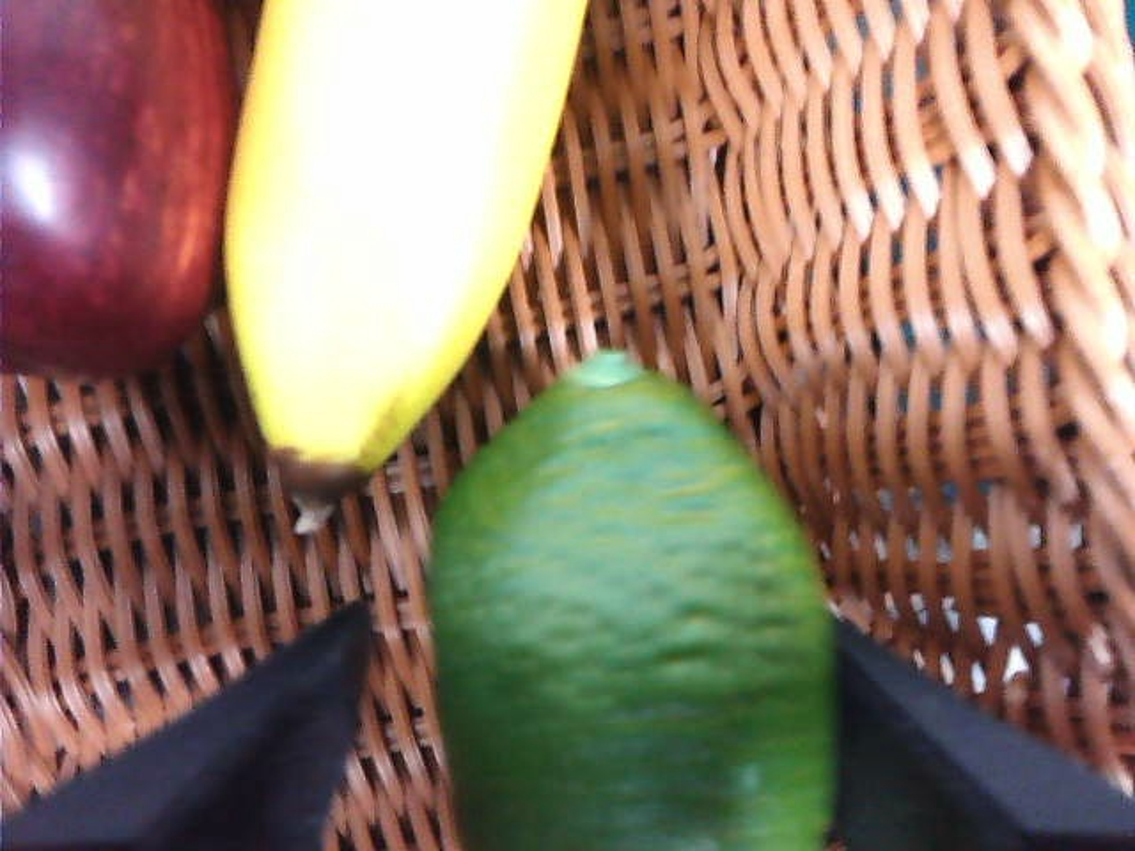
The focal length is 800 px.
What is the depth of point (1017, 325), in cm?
10.0
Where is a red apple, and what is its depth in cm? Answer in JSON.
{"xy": [98, 179], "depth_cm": 9.0}
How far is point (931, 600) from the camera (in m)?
0.118
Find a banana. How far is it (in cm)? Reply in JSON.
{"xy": [382, 213], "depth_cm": 9.8}
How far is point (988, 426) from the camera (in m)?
0.104
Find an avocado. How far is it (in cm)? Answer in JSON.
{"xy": [630, 619], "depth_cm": 8.9}
